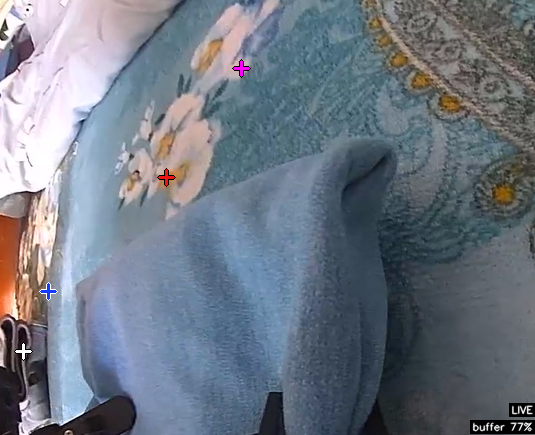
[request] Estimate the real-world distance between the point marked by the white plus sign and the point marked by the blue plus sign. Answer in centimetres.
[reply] 10.0 cm
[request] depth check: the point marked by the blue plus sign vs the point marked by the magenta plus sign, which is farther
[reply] the point marked by the blue plus sign
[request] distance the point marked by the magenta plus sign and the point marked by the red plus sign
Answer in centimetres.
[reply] 9.5 cm
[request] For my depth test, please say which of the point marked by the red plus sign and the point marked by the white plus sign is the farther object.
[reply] the point marked by the white plus sign
